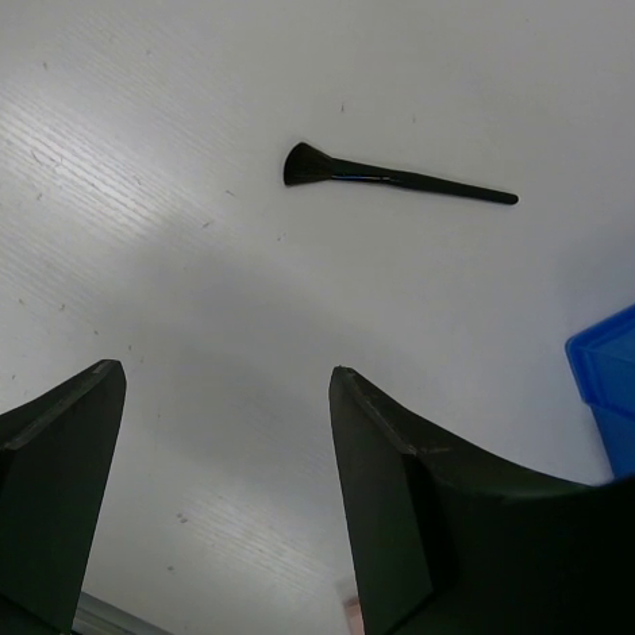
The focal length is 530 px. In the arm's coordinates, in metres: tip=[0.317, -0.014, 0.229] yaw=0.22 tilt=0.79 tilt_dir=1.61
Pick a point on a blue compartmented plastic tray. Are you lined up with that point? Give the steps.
Blue compartmented plastic tray: at (624, 357)
Where the gripper would land if lowered straight down: (178, 305)
Error right in the picture ≈ 0.296 m
Error up in the picture ≈ -0.031 m
Picture right, in the arm's axes = (cos(yaw), sin(yaw)) = (cos(0.22), sin(0.22)) = (0.976, 0.218)
Picture up, in the arm's axes = (-sin(yaw), cos(yaw)) = (-0.218, 0.976)
Move = error right × picture right + error up × picture up = 0.296 × (0.976, 0.218) + (-0.031) × (-0.218, 0.976) = (0.296, 0.034) m
Target = tip + move = (0.317, -0.014) + (0.296, 0.034) = (0.613, 0.020) m
Distance to move = √(0.296² + 0.034²) = 0.298 m
Lined up (within 0.02 m)? 0.298 ≥ 0.02, so no
